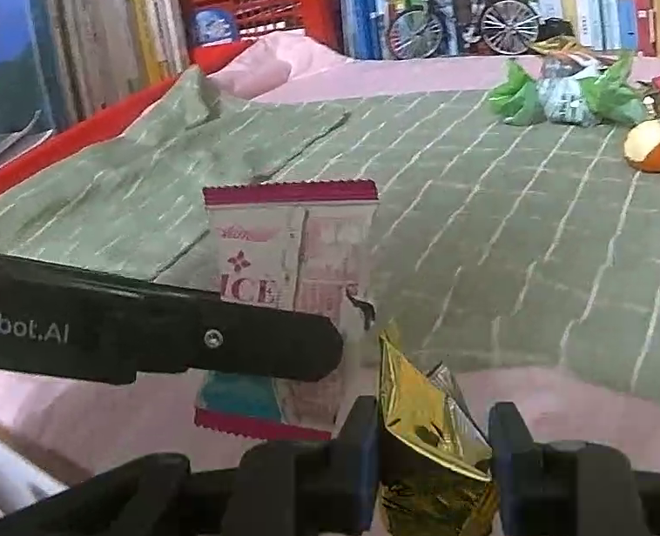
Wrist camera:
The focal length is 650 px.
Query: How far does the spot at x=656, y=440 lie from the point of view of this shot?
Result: 184 millimetres.
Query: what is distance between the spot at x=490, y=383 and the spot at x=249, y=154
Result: 315 millimetres.
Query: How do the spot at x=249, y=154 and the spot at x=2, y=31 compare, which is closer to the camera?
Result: The spot at x=249, y=154.
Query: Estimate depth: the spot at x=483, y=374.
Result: 235 millimetres.
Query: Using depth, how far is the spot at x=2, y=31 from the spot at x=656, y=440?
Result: 664 millimetres.
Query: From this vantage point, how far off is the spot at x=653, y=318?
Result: 234 millimetres.
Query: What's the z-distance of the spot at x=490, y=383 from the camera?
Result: 231 millimetres.
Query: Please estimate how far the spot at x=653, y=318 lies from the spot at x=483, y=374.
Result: 74 millimetres.
